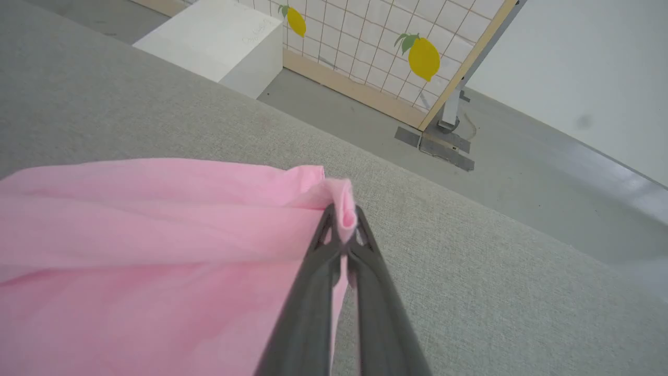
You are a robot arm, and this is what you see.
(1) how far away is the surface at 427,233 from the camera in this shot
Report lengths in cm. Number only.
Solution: 22.2
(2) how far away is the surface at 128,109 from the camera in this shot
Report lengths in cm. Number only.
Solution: 22.0
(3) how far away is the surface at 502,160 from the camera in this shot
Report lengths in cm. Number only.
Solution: 81.0
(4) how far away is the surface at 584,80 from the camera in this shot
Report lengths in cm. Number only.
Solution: 65.1
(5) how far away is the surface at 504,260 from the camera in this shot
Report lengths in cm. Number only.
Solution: 22.6
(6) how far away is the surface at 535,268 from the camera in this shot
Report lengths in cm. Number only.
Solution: 23.1
